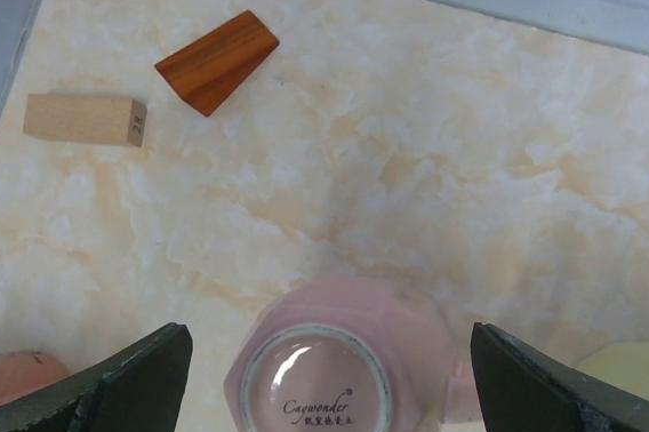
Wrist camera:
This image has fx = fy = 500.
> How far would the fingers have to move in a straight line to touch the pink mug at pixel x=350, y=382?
0.015 m
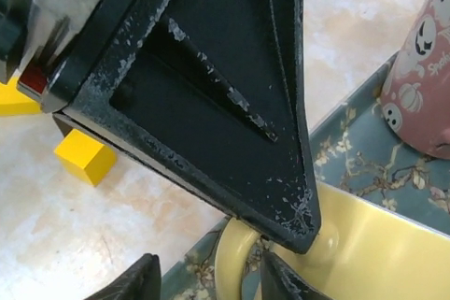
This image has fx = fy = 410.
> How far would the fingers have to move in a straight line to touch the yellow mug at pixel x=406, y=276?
0.067 m
